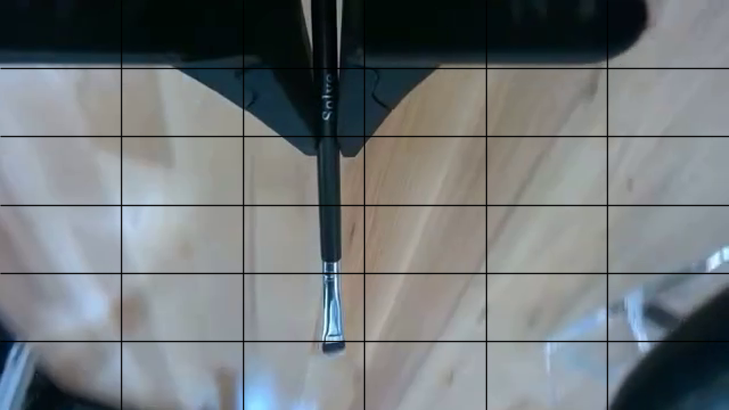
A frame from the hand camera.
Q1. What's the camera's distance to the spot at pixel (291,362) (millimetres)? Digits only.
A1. 299

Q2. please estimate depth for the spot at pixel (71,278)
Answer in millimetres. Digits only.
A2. 291

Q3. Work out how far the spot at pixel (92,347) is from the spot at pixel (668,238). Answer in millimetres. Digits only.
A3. 484

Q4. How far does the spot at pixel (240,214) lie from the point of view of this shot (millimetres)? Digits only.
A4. 202

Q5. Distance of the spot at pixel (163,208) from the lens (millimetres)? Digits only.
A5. 213

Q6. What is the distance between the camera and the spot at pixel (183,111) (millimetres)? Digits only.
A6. 167

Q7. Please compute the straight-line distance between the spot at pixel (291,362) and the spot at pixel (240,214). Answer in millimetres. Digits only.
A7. 158

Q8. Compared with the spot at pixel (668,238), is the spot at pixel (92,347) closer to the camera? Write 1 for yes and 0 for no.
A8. 0

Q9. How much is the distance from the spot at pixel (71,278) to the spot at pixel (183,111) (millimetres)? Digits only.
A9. 221

